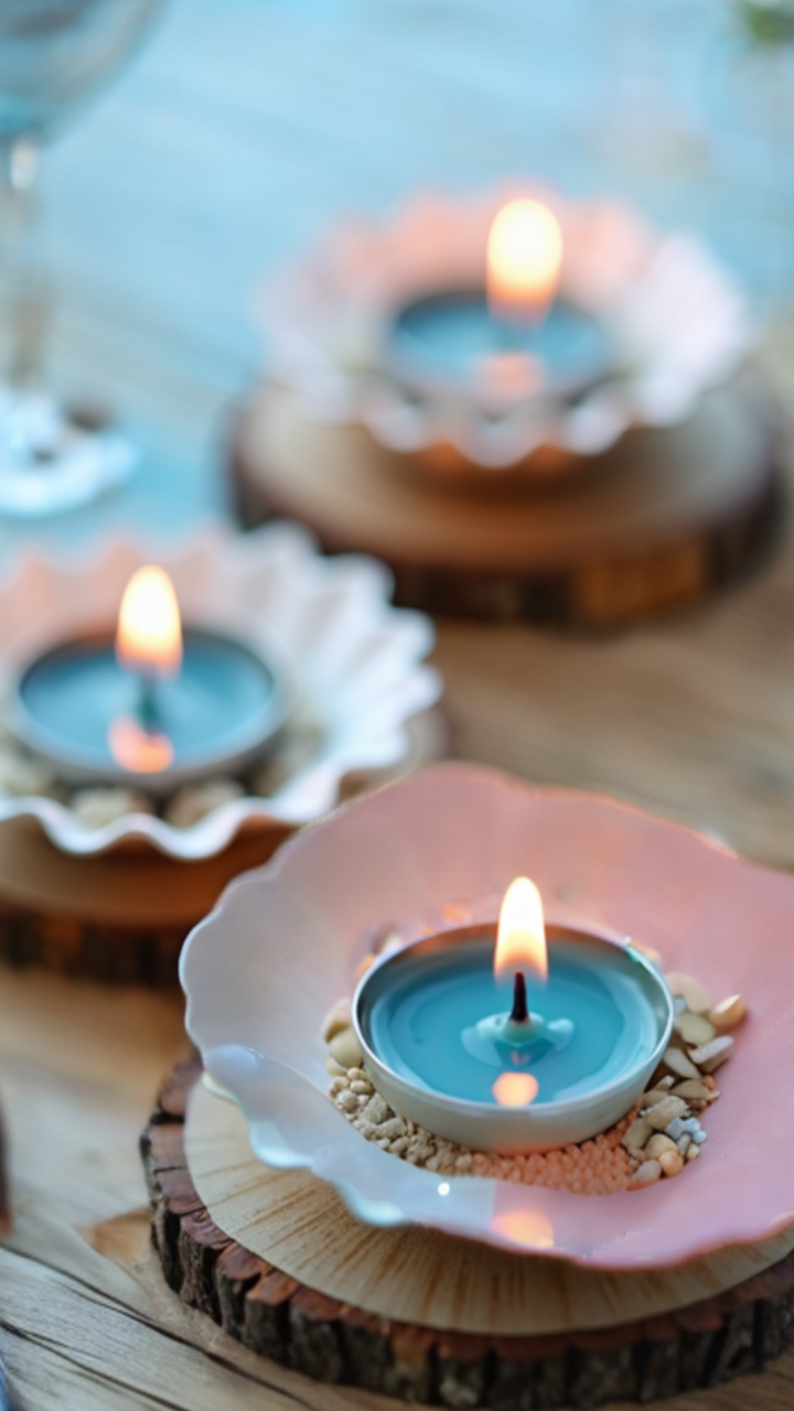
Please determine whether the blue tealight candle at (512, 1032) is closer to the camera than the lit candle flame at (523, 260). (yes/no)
Yes

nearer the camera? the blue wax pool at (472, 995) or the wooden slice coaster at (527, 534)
The blue wax pool

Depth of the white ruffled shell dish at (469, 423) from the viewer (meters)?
0.499 metres

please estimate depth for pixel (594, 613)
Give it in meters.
0.501 metres

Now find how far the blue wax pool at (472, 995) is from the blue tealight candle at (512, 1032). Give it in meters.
0.011 metres

